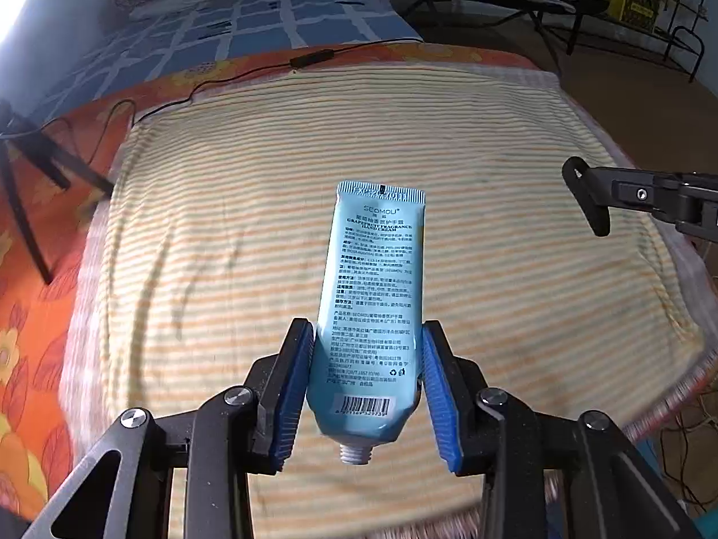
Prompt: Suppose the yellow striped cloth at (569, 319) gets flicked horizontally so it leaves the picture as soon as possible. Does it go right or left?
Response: right

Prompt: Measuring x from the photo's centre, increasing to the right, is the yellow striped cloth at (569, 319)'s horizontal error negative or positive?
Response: positive

